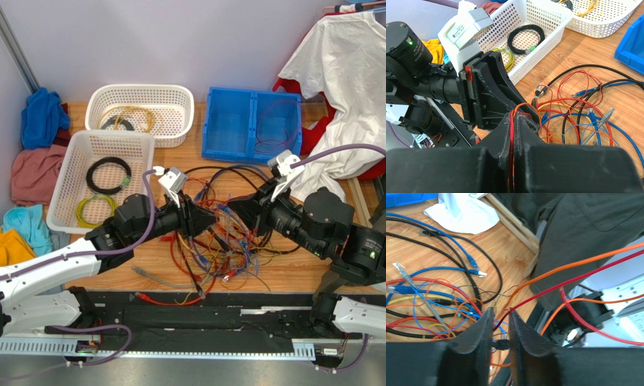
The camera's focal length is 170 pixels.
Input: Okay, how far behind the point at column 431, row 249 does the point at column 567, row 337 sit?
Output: approx. 4.6 inches
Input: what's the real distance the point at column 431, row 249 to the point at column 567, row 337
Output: approx. 16.9 inches
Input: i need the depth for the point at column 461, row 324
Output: approx. 13.5 inches
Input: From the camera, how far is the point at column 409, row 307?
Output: approx. 12.1 inches
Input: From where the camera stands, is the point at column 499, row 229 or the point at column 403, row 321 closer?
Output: the point at column 403, row 321
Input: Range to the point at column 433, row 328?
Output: approx. 12.4 inches
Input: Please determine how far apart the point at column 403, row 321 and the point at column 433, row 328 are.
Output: approx. 2.0 inches
